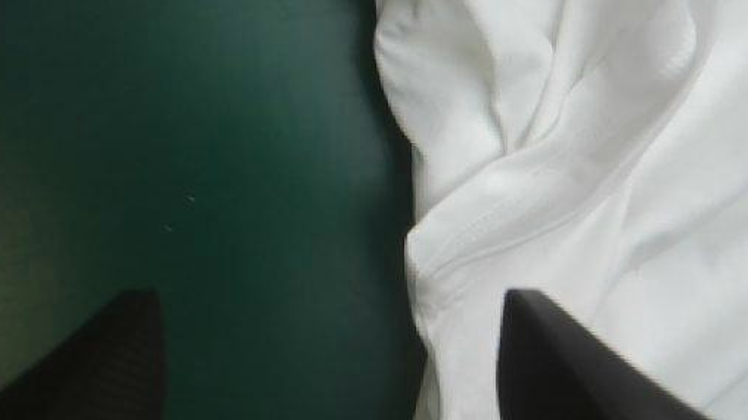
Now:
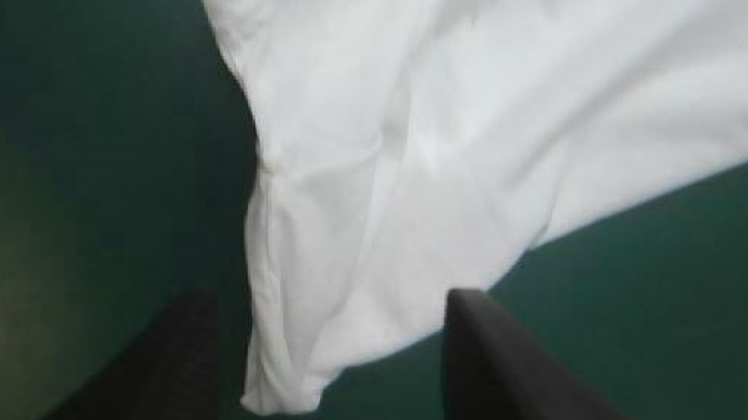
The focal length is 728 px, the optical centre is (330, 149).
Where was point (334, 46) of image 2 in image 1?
hidden
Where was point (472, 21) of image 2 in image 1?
[636, 268]
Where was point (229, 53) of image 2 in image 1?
[423, 320]
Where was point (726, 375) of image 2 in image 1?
out of view
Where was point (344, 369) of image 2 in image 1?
out of view
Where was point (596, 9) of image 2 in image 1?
out of view
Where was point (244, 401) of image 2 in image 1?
out of view
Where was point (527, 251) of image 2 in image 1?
out of view
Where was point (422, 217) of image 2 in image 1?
out of view
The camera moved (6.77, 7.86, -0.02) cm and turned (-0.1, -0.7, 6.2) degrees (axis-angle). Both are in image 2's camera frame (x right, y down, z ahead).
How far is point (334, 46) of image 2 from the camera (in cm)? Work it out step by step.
Same point in image 1: hidden, so can't triangulate
Estimated depth ~ 24.4 cm
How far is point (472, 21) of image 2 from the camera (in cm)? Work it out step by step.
Same point in image 1: (636, 268)
Lens distortion: small
With the camera's turn undone = (636, 268) rotated by (0.1, 0.7, -6.2) degrees = (658, 233)
Parallax in y = 233 - 21 = 212 px
Pixels from centre = 233 - 149 = 84 px
Depth = (focal length * move down - pixels from centre * move ahead) / parallax = (728 * 7.86 - 84 * (-0.02)) / 212 = (5722.08 - (-1.68)) / 212 = 5723.76 / 212 = 27.0 cm
